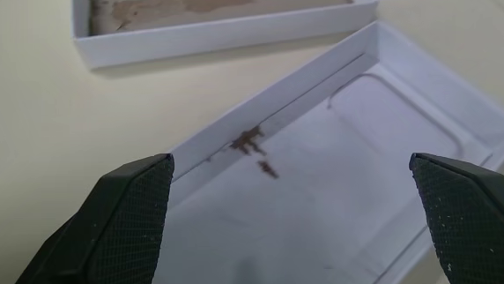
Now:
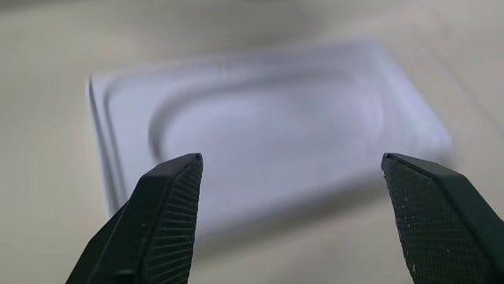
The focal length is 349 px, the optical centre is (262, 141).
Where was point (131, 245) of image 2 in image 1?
on the gripper
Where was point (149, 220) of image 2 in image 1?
on the gripper
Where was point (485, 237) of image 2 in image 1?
on the gripper
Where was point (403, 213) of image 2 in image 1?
on the gripper
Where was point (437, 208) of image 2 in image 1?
on the gripper
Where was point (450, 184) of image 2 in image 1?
on the gripper
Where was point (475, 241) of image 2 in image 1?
on the gripper
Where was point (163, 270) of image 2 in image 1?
on the gripper
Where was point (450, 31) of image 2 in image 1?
out of view
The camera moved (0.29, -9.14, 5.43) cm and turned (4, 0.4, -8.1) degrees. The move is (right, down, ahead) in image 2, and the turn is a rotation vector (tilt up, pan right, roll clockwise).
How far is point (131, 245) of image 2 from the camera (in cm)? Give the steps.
Match in image 1: it moves with the camera, so can't triangulate
Estimated depth ≈ 6.1 cm
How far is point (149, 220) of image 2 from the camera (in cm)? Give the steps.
Match in image 1: it moves with the camera, so can't triangulate
Estimated depth ≈ 6.5 cm
